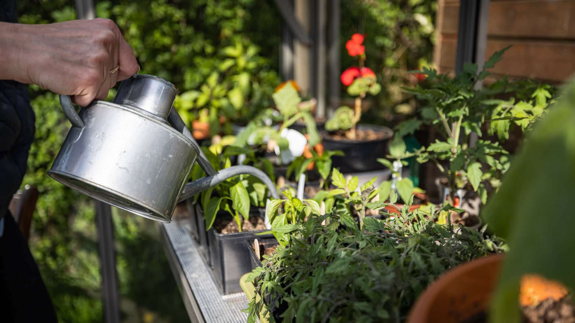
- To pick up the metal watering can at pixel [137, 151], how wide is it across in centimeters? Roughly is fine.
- roughly 15cm
